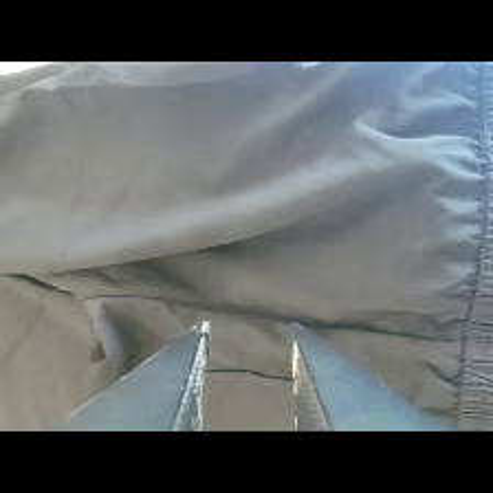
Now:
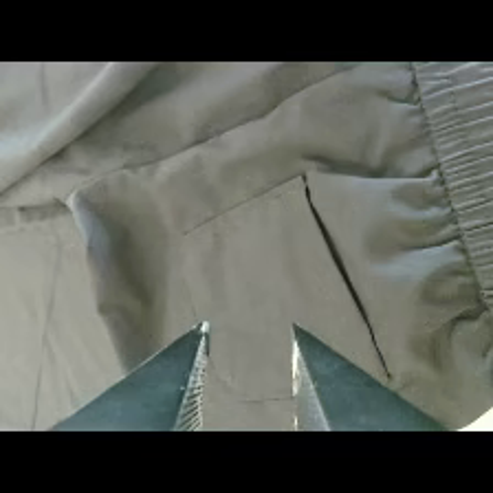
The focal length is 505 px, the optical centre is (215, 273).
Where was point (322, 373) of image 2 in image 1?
on the gripper
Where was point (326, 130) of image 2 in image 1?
[366, 367]
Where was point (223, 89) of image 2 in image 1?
[287, 285]
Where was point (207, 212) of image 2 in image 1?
[231, 371]
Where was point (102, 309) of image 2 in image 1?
hidden
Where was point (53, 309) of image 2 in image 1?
[14, 361]
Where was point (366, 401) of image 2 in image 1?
on the gripper
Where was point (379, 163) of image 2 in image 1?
hidden
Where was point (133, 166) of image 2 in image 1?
[169, 297]
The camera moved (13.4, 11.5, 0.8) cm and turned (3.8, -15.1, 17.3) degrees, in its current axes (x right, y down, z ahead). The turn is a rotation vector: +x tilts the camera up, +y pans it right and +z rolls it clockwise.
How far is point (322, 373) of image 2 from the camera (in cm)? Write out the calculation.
Match in image 1: it moves with the camera, so can't triangulate
Depth by eye ≈ 14.3 cm
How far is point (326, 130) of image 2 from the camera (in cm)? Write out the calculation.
Match in image 1: (366, 367)
Lens distortion: small
Without the rotation = (366, 367) rotated by (-3.8, 15.1, -17.3) degrees = (560, 338)
Disparity in x = 560 - 326 = 234 px
Pixels from centre = 560 - 215 = 345 px
Depth = (focal length · move right - pixels from centre · move ahead) / disparity = (505 · 13.4 - 345 · 0.8) / 234 = (6767 - 276) / 234 = 6491 / 234 = 27.7 cm
